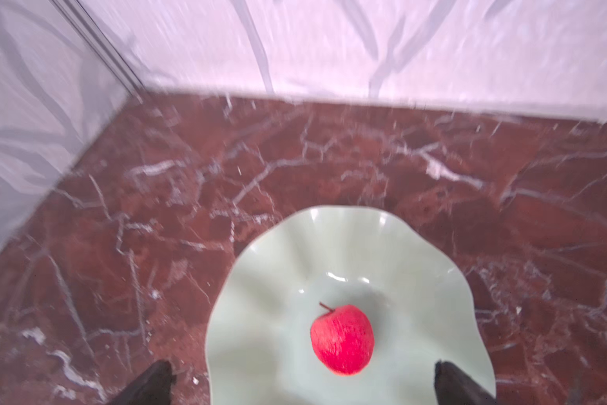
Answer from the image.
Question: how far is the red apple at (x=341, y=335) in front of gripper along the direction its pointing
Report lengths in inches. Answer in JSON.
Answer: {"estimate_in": 3.8}

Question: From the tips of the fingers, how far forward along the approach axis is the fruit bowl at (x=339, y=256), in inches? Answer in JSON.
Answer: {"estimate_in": 6.9}

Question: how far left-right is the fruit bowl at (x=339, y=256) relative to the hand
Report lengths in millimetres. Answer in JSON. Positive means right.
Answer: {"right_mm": 45}

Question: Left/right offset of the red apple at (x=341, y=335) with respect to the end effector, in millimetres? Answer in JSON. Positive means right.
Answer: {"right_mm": 38}

